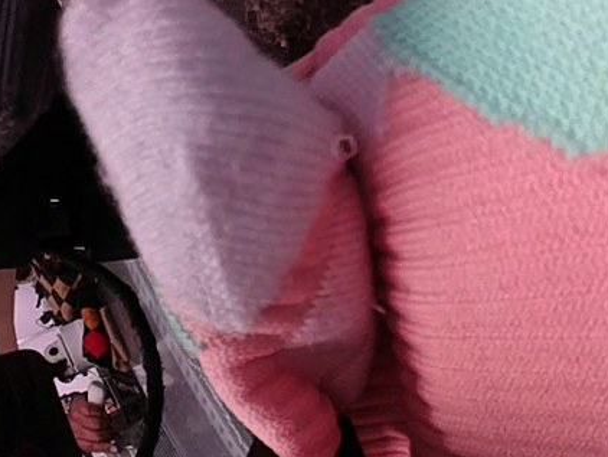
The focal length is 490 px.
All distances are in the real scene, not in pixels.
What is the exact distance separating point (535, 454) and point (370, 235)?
4.5 cm

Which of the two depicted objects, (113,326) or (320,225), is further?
(113,326)

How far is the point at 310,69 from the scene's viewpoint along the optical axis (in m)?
0.080

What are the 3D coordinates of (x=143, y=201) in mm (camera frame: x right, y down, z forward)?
(-20, -3, 60)

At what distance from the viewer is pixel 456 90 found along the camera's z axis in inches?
2.30

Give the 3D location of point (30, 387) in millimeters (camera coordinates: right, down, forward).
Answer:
(-74, 44, 115)

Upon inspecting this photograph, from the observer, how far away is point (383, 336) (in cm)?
8.4

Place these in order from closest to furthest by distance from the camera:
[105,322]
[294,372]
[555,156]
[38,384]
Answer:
1. [555,156]
2. [294,372]
3. [38,384]
4. [105,322]

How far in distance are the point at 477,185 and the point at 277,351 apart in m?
0.036

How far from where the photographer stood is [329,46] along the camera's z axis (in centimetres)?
7.6

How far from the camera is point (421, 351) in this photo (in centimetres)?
7.7

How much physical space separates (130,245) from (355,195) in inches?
2.93

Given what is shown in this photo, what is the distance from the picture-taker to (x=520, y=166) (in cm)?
5.5

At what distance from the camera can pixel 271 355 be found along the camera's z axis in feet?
0.227

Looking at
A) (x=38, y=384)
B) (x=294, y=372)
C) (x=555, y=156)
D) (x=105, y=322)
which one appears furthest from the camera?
(x=105, y=322)

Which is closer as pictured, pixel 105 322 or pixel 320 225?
pixel 320 225

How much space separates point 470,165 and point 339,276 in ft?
0.080

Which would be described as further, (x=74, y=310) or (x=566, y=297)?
(x=74, y=310)

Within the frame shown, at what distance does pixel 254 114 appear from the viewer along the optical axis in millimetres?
59

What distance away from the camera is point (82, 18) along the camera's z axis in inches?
2.02

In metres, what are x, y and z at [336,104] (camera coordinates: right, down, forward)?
(0.005, -0.019, 0.075)

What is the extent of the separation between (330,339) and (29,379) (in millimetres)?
93
